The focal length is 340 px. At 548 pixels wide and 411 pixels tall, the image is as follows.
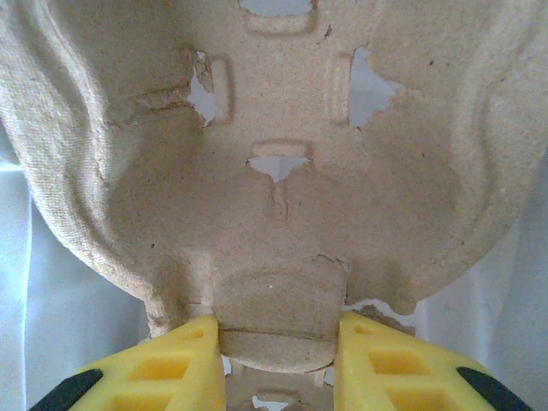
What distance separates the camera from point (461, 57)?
6.5 centimetres

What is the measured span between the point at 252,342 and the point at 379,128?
2.63 inches

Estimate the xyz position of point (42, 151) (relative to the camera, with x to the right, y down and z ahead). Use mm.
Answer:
(-47, -11, 67)

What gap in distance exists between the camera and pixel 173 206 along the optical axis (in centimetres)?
9.4

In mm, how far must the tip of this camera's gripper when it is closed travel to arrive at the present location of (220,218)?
36

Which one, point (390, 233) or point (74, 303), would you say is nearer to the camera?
point (390, 233)

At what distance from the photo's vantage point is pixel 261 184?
0.334 feet

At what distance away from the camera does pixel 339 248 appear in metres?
0.087

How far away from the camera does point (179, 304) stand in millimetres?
95

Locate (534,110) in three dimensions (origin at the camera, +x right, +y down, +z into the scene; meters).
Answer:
(0.049, -0.018, 0.063)

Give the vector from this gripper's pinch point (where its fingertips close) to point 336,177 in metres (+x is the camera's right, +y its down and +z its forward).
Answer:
(0.017, -0.044, 0.007)

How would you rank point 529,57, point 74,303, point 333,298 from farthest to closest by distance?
point 74,303 → point 333,298 → point 529,57

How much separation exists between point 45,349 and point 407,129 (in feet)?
0.812

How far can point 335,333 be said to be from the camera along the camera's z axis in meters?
0.081

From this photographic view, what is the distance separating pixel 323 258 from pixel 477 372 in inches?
1.54

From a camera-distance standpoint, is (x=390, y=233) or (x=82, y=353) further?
(x=82, y=353)

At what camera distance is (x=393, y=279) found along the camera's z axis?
87mm

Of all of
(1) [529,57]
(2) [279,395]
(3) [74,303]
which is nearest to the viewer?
(1) [529,57]

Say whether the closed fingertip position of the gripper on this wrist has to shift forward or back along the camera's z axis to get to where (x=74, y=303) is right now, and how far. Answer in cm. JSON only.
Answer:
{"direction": "forward", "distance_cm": 12.0}

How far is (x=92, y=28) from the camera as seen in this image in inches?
2.52

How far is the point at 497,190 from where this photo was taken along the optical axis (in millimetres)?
71

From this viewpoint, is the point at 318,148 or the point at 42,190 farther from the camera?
the point at 318,148

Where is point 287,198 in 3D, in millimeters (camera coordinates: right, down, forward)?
(3, -2, 97)

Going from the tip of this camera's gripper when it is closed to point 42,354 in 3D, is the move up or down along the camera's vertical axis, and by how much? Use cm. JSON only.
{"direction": "down", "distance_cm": 6.0}

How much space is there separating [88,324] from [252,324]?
185 millimetres

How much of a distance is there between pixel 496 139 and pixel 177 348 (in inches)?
3.14

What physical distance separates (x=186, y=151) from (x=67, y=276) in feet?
0.545
